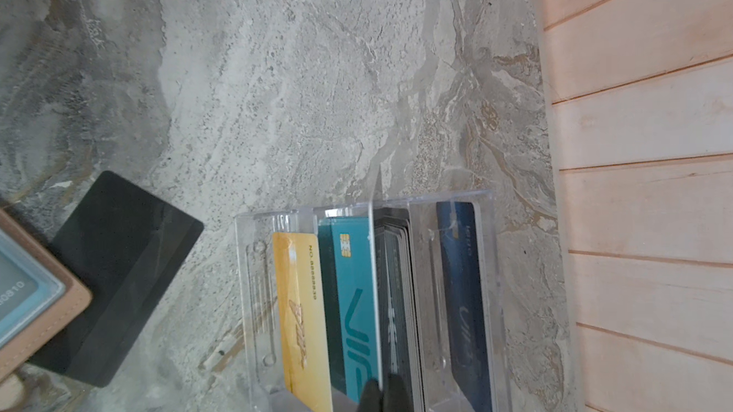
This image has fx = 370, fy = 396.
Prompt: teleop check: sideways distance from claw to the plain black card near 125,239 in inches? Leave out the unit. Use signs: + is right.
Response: -5.0

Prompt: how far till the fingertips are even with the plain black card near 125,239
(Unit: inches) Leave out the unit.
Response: 3.8

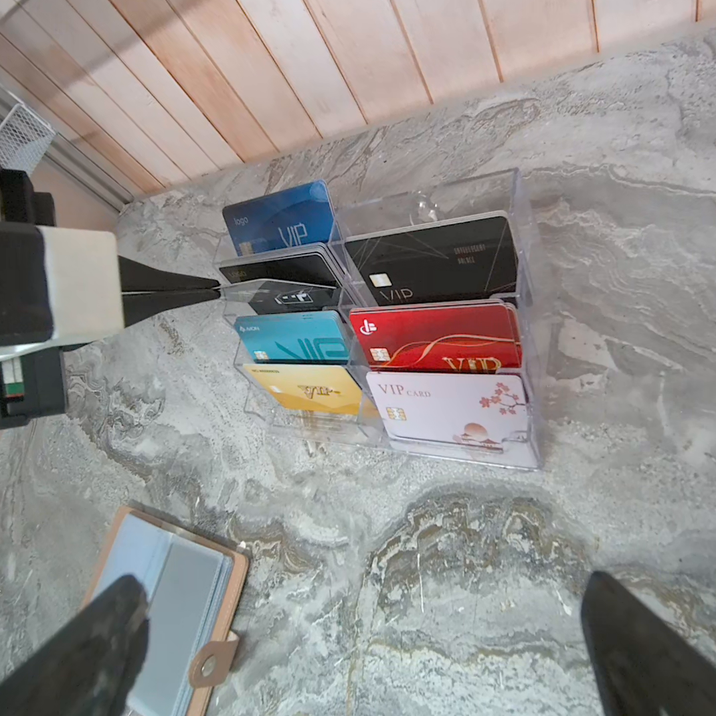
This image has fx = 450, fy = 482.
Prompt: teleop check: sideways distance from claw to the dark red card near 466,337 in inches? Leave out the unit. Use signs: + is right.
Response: 2.1

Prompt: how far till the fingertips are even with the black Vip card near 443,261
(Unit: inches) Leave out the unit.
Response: 6.0

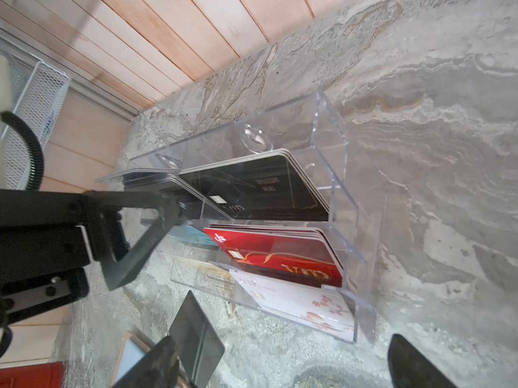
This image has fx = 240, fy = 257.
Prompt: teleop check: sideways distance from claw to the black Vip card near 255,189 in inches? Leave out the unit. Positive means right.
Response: -0.5

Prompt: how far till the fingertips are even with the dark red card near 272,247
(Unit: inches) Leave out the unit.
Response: 1.9

